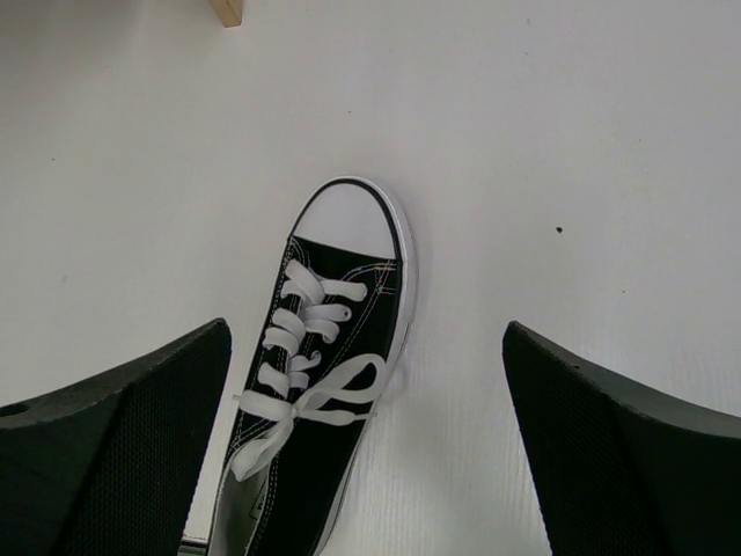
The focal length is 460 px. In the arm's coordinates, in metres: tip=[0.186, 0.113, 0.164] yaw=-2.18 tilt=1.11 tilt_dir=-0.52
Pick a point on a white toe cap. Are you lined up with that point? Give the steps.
White toe cap: pixel (343, 219)
Where the gripper would land if lowered straight down: (408, 359)
Gap right in the image ≈ -0.035 m
Gap up in the image ≈ 0.084 m
Image right, in the arm's axes = (cos(yaw), sin(yaw)) = (cos(-2.18), sin(-2.18)) = (-0.572, -0.820)
Image up, in the arm's axes = (-sin(yaw), cos(yaw)) = (0.820, -0.572)
Move = gap right · image right + gap up · image up = -0.035 · (-0.572, -0.820) + 0.084 · (0.820, -0.572) = (0.089, -0.019) m
Target = tip + move = (0.186, 0.113) + (0.089, -0.019) = (0.275, 0.094) m
Length of the move = √(0.089² + (-0.019)²) = 0.091 m
Lined up (within 0.02 m)? 0.091 ≥ 0.02, so no
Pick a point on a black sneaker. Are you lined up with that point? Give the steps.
Black sneaker: pixel (338, 321)
Where the gripper would land if lowered straight down: (408, 359)
Gap right in the image ≈ -0.037 m
Gap up in the image ≈ 0.019 m
Image right, in the arm's axes = (cos(yaw), sin(yaw)) = (cos(-2.18), sin(-2.18)) = (-0.572, -0.820)
Image up, in the arm's axes = (-sin(yaw), cos(yaw)) = (0.820, -0.572)
Move = gap right · image right + gap up · image up = -0.037 · (-0.572, -0.820) + 0.019 · (0.820, -0.572) = (0.037, 0.019) m
Target = tip + move = (0.186, 0.113) + (0.037, 0.019) = (0.223, 0.132) m
Length of the move = √(0.037² + 0.019²) = 0.042 m
Lined up (within 0.02 m)? 0.042 ≥ 0.02, so no
